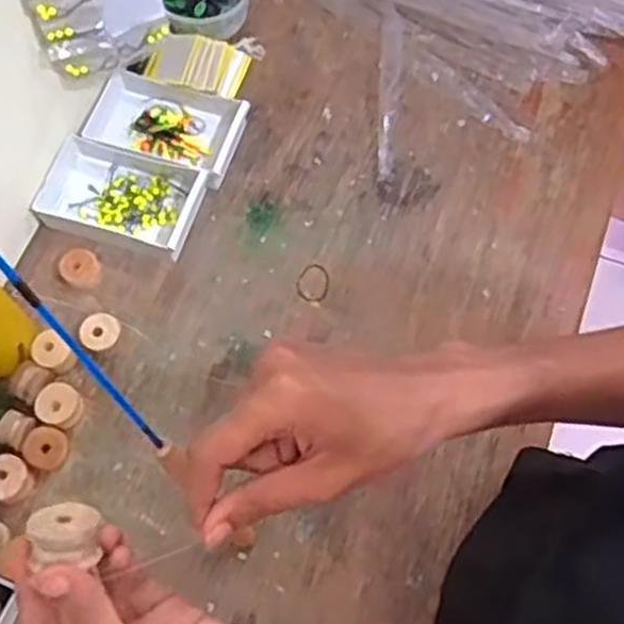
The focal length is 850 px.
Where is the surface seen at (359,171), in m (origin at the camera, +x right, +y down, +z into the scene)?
(0.045, -0.134, 0.801)

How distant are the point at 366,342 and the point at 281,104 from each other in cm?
25.8

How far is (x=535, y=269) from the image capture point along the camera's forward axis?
76.1cm

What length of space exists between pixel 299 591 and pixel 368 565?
57 mm

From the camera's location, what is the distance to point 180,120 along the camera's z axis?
2.692 ft

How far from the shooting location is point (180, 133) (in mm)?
817

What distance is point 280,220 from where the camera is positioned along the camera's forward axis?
0.791m

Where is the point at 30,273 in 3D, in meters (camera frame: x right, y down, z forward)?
(-0.260, -0.036, 0.791)

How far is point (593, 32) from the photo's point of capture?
83.5 cm

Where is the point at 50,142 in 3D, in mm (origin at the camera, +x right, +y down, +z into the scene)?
(-233, -152, 756)

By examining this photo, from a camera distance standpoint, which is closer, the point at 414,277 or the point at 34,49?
the point at 34,49

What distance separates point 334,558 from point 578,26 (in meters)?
0.567

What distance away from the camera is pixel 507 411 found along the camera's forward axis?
412mm

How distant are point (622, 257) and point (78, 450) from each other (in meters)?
1.172

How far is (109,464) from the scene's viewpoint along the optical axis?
712mm

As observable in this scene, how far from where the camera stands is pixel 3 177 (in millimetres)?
737

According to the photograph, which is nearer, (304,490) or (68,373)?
(304,490)

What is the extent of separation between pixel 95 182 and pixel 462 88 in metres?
0.368

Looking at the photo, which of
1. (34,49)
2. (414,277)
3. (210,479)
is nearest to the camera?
(210,479)

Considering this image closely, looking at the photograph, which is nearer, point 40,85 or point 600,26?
point 40,85

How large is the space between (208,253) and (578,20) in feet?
1.441

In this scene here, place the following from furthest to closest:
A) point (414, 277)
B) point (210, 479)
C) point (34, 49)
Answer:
point (414, 277) > point (34, 49) > point (210, 479)

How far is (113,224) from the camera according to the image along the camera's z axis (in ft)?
2.563
